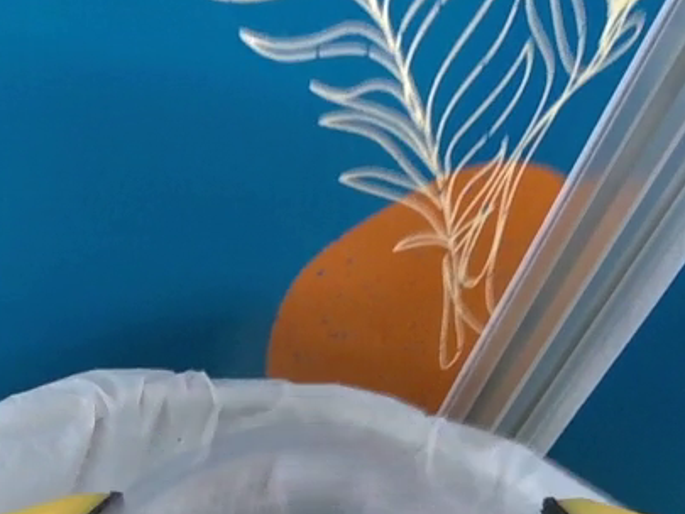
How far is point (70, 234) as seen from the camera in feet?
0.67

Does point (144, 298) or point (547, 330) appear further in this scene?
point (547, 330)

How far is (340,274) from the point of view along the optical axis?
257 mm

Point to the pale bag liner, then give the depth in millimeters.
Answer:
(141, 408), 158 millimeters

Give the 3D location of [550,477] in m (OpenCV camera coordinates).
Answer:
(0.054, 0.057, 0.171)

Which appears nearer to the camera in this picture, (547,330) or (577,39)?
(577,39)

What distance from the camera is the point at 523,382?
0.31 meters

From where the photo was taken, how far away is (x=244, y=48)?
7.47 inches

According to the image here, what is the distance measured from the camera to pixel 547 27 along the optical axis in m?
0.22

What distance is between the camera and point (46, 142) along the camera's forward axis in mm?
186

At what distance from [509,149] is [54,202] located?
0.16 metres

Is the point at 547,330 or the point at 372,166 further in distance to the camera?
the point at 547,330

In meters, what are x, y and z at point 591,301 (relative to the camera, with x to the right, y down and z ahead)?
(0.103, 0.019, 0.279)

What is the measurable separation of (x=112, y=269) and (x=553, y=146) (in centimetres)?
16.7

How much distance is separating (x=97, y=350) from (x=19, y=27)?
11.7cm

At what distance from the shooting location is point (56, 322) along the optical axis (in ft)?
0.73

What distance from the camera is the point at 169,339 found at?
24.7 cm
